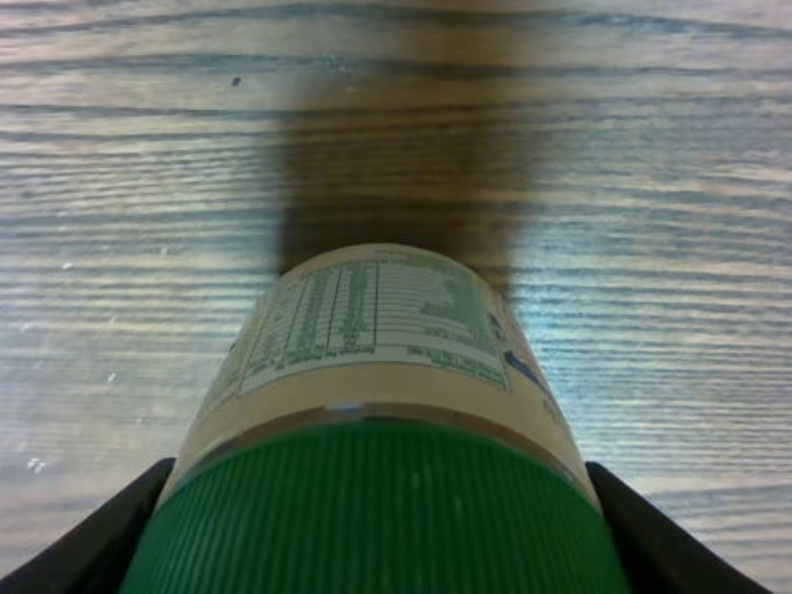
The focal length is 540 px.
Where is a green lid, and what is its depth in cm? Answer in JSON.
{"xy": [391, 508], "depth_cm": 5.5}
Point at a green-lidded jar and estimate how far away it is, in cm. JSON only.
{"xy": [380, 471], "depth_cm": 5.9}
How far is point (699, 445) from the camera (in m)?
0.153
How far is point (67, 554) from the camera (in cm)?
6.1
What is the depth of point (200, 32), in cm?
10.7
